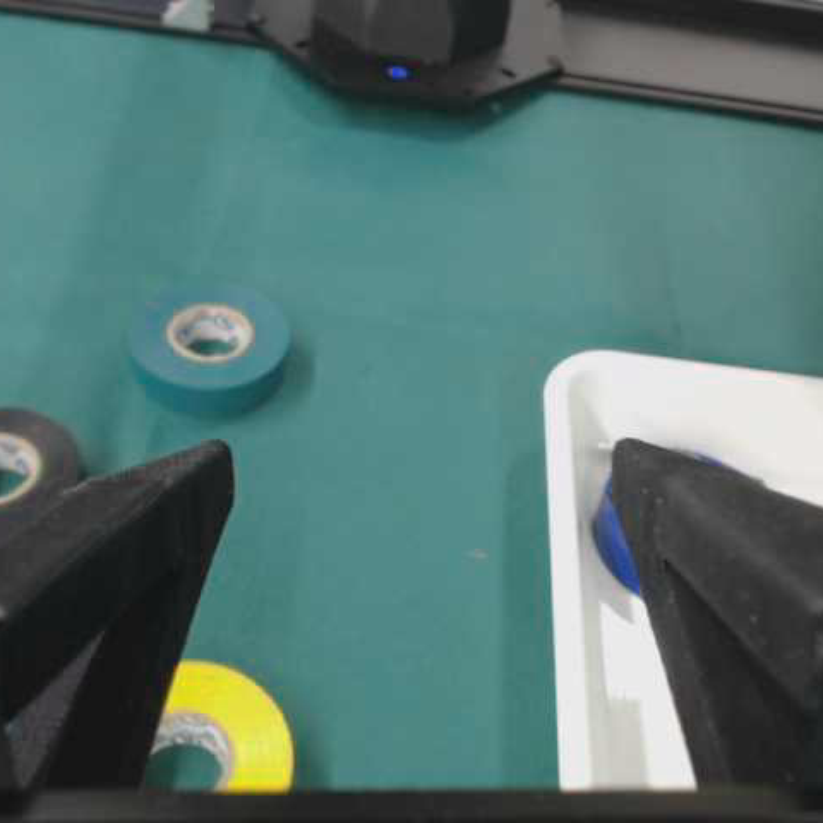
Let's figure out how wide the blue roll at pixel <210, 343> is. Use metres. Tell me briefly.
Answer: The real width of the blue roll at pixel <210, 343> is roughly 0.066m.
